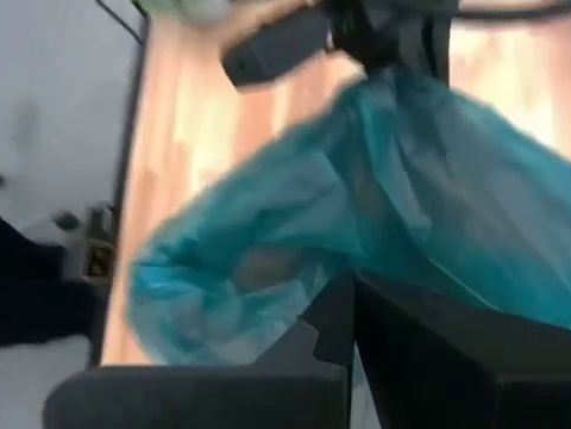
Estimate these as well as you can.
point <117, 126> further from lens than point <262, 93>
Write 1 for yes and 0 for no. Answer: 1
how far point <521, 103> from point <370, 57> Answer: Roughly 294 millimetres in a straight line.
In three-dimensional space, how far apart are point <120, 235> and point <262, 93>? Answer: Estimated: 250 millimetres.
From the viewpoint of this shot, is point <370, 57> under 500 millimetres away? Write 1 for yes and 0 for no. Answer: 1
How far off is point <227, 42> from whoever took this picture? Answer: 512 millimetres from the camera.
Does the gap between the lens and point <155, 58> exceed 800 millimetres? Write 1 for yes and 0 for no. Answer: 0
Range to point <521, 103>? Answer: Somewhere near 402 millimetres.
Kindly provide the distance between point <155, 58> and point <227, 42>. Answer: Close to 105 millimetres.
